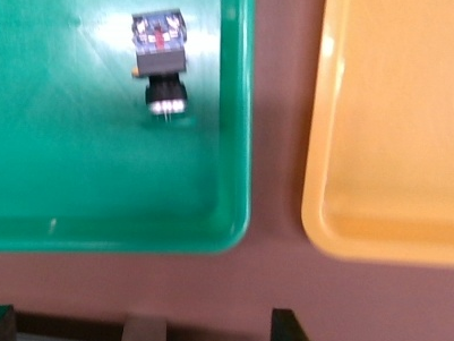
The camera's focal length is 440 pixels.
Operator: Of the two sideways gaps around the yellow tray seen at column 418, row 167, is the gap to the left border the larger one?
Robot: yes
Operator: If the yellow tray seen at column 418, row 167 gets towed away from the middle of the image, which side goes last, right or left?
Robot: left
